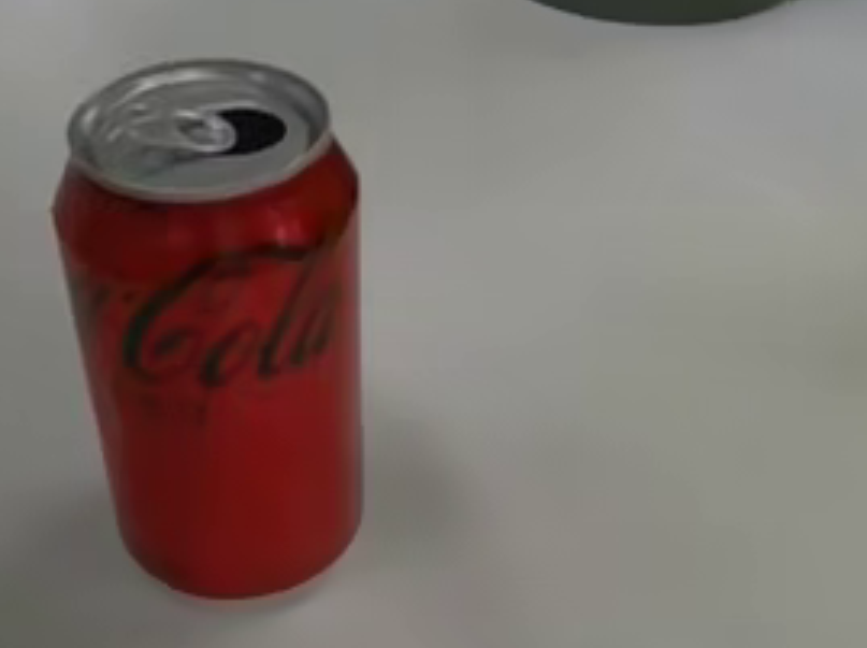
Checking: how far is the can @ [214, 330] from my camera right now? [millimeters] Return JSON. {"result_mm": 260}
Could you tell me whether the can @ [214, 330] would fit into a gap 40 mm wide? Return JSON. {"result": false}
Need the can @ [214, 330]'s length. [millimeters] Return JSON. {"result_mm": 130}
